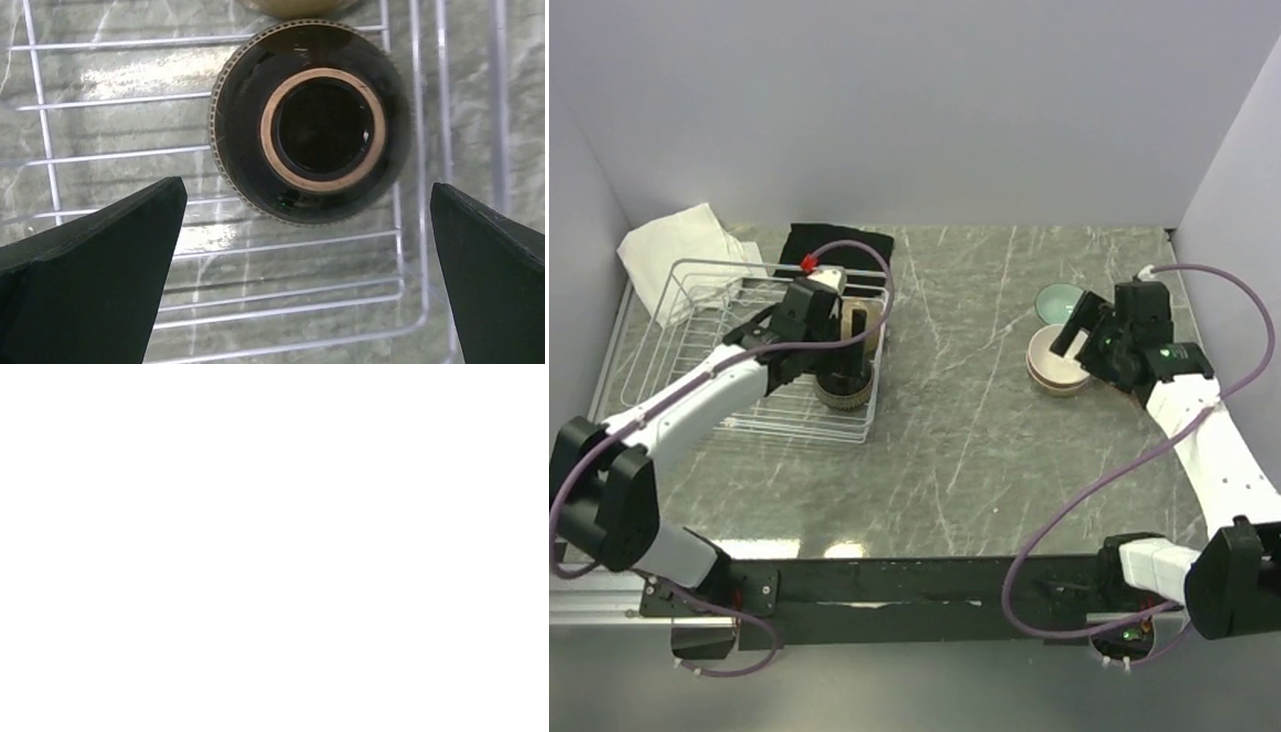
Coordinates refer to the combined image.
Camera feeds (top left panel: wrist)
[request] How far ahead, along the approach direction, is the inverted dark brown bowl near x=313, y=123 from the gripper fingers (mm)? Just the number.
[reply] 42
